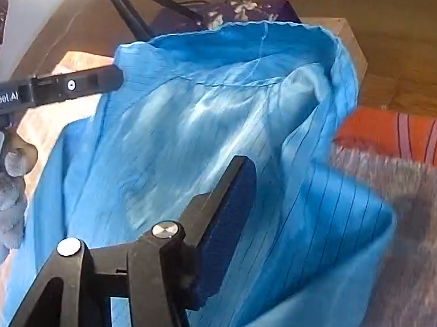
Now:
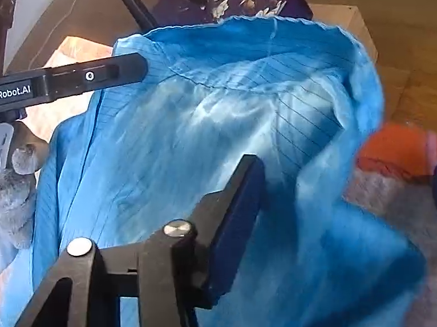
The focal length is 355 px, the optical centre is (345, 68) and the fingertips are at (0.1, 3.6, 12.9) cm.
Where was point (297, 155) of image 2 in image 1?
[284, 131]
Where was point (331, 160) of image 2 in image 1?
[312, 132]
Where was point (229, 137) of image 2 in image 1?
[227, 125]
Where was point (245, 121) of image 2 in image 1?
[241, 110]
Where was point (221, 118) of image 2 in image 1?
[220, 110]
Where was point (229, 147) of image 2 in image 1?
[227, 133]
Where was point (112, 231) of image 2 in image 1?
[118, 218]
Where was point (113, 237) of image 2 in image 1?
[119, 223]
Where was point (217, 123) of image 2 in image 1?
[216, 115]
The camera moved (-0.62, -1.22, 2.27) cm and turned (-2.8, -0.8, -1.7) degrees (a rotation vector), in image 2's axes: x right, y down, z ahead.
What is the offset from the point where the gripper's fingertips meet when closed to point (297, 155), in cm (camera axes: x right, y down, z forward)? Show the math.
Same point in image 1: (284, 131)
Lens distortion: small
Corrected for the turn = (284, 131) rotated by (2.8, 0.8, 1.7) degrees = (288, 111)
Disparity in y = 111 - 155 = -44 px
Pixels from centre = 111 - 68 = 43 px
Depth = (focal length × move down - pixels from centre × move ahead) / disparity = (355 × (-1.22) - 43 × 2.27) / (-44) = (-433.1 - 97.61) / (-44) = -530.71 / (-44) = 12.1 cm
Right of the camera = (x - centre x) × depth / focal length = (297 - 345) × 12.1 / 355 = -1.6 cm
Down from the camera = (y - centre y) × depth / focal length = (155 - 68) × 12.1 / 355 = 3.0 cm
Offset = (right, down, depth) - fingertips = (-1.6, 3.0, 12.1) - (0.1, 3.6, 12.9) = (-1.7, -0.6, -0.8) cm
If I closed now, would that point be between the fingertips? yes
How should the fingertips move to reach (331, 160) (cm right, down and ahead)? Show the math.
Same point in image 1: (312, 132)
Lens distortion: small
Corrected for the turn = (312, 132) rotated by (2.8, 0.8, 1.7) degrees = (316, 113)
Disparity in y = 113 - 160 = -47 px
Pixels from centre = 113 - 68 = 45 px
Depth = (focal length × move down - pixels from centre × move ahead) / disparity = (355 × (-1.22) - 45 × 2.27) / (-47) = (-433.1 - 102.15) / (-47) = -535.25 / (-47) = 11.4 cm
Right of the camera = (x - centre x) × depth / focal length = (331 - 345) × 11.4 / 355 = -0.4 cm
Down from the camera = (y - centre y) × depth / focal length = (160 - 68) × 11.4 / 355 = 3.0 cm
Offset = (right, down, depth) - fingertips = (-0.4, 3.0, 11.4) - (0.1, 3.6, 12.9) = (-0.5, -0.6, -1.5) cm
If I closed now, would that point be between the fingertips? yes
